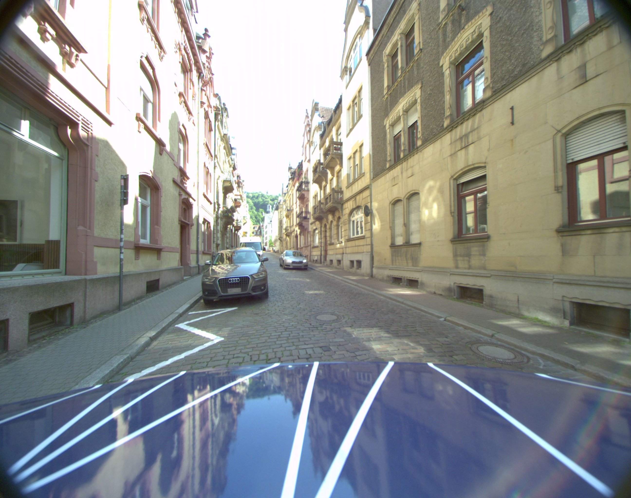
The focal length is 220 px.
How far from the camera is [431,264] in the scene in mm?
7326

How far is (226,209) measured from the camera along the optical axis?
20824 millimetres

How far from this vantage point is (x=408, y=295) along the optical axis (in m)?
7.55

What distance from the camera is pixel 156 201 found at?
769 cm

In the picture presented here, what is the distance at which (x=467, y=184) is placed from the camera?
6267 mm

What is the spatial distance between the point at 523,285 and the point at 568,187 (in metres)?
2.04

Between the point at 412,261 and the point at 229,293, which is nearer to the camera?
the point at 229,293

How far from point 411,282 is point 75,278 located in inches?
362

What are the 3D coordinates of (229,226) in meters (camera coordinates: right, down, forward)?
(-10.26, -2.88, 26.21)

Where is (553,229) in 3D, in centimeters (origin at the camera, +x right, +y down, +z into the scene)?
(457, -43, 428)

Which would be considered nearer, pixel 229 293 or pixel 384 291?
pixel 229 293

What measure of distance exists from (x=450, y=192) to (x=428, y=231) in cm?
138

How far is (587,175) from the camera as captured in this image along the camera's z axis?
4.38 metres

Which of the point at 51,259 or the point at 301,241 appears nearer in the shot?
the point at 51,259

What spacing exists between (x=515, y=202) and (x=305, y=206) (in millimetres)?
23693

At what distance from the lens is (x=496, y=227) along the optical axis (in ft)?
17.4

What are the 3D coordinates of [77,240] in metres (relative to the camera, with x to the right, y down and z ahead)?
(-4.74, -0.22, 4.39)

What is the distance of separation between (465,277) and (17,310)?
8895 millimetres

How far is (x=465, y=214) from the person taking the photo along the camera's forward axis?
22.1 ft

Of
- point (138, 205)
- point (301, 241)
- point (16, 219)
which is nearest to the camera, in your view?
point (16, 219)

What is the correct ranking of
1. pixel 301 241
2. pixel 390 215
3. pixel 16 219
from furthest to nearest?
pixel 301 241 → pixel 390 215 → pixel 16 219

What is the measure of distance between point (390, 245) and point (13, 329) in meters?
10.0

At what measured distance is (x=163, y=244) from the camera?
821cm
